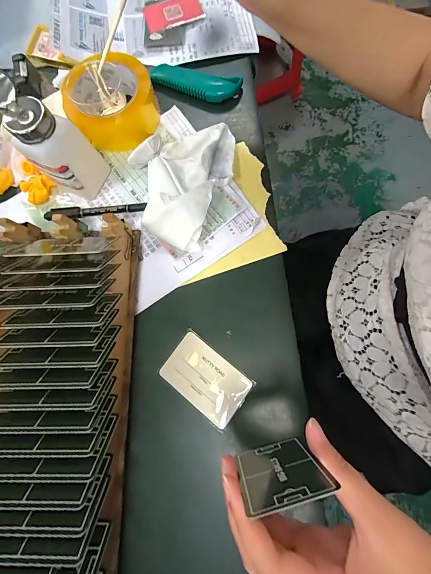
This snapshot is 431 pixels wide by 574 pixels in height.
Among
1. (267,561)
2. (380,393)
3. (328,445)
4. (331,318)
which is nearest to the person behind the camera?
(267,561)

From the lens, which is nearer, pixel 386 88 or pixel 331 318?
pixel 386 88

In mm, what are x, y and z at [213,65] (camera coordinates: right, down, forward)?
(-3, -317, 366)

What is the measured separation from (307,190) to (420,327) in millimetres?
939

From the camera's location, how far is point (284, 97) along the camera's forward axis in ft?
3.663

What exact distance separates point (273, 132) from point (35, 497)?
1249 millimetres

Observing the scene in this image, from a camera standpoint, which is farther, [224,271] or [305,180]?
[305,180]

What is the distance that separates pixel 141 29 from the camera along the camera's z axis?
0.380m

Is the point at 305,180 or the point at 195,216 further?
the point at 305,180

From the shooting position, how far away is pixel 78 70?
0.988 ft

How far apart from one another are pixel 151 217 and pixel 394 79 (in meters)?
0.303

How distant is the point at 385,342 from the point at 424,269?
0.146 meters

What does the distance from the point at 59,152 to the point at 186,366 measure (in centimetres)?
25.9

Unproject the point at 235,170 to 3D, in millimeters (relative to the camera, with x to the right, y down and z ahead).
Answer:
(24, -155, 357)

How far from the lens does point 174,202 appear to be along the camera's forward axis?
1.056 feet

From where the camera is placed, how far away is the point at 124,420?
30.9 centimetres

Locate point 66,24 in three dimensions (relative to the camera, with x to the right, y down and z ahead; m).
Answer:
(-0.208, -0.367, 0.345)

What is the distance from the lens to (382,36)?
0.255 meters

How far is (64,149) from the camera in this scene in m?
0.281

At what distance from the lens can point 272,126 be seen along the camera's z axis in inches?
44.19

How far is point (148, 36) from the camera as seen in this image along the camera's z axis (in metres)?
0.371

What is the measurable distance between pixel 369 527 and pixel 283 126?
124.2 centimetres

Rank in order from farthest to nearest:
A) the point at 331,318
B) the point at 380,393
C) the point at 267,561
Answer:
1. the point at 331,318
2. the point at 380,393
3. the point at 267,561
